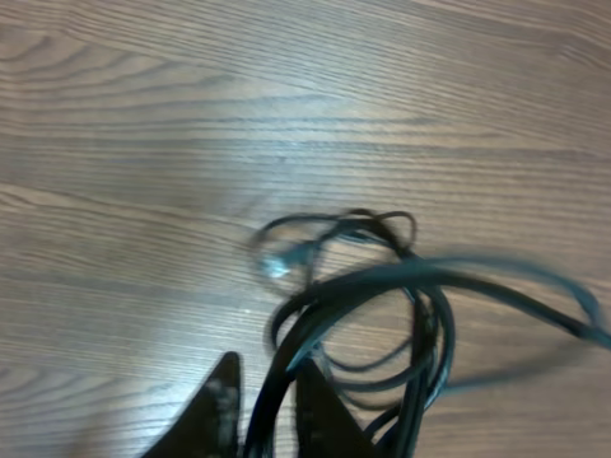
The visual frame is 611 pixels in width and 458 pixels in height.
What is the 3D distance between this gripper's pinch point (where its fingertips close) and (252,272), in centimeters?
28.6

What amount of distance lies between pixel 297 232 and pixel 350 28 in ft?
0.601

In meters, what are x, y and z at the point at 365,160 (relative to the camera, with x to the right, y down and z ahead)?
(0.054, -0.062, 0.383)

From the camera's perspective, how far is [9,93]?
1.012ft

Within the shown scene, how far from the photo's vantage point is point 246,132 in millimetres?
355

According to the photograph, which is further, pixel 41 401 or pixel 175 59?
pixel 41 401

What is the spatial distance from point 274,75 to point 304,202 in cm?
11.3

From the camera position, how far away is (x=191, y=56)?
0.335m

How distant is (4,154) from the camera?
31.5 cm

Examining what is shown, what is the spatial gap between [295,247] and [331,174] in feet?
0.241

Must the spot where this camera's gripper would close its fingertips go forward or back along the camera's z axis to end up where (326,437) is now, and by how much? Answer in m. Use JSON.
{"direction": "back", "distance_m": 0.035}

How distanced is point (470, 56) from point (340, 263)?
0.224m

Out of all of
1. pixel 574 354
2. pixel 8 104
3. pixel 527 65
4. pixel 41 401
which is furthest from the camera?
pixel 574 354

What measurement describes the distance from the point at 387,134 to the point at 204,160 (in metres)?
0.167

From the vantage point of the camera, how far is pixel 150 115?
1.099ft

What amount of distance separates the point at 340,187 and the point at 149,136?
173 mm

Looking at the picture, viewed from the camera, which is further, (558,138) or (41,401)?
(558,138)

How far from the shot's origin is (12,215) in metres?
0.323

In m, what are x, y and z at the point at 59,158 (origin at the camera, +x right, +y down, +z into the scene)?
(-0.203, -0.058, 0.325)

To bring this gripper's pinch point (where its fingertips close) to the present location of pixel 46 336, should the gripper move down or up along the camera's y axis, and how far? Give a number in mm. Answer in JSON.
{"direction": "down", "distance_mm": 61}

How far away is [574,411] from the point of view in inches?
19.20

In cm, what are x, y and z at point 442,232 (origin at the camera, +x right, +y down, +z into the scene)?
(13.2, 0.3, 41.3)

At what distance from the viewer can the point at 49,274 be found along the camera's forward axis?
33.8 cm

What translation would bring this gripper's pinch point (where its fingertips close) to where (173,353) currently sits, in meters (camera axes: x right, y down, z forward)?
(-0.114, 0.081, 0.279)

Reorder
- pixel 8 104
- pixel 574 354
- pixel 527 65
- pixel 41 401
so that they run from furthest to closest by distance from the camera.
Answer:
1. pixel 574 354
2. pixel 527 65
3. pixel 41 401
4. pixel 8 104

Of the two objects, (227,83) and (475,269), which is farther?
(475,269)

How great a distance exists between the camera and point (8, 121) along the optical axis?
0.312 metres
